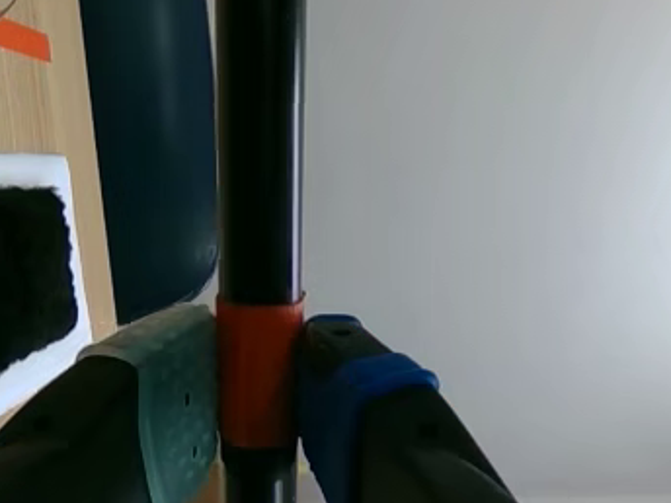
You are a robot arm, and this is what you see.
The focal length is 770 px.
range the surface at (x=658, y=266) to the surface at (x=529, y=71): 63 cm
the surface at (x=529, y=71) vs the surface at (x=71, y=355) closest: the surface at (x=71, y=355)
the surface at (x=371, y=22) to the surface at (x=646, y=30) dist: 49 cm
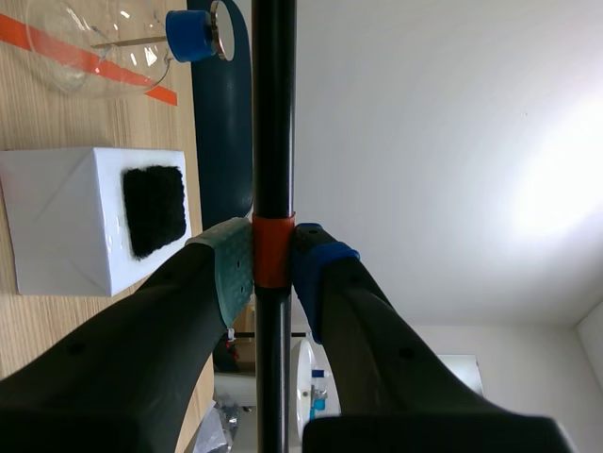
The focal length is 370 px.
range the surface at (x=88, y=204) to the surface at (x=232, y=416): 218 cm
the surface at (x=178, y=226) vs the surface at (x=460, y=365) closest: the surface at (x=178, y=226)
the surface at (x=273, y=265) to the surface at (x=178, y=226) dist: 28 cm
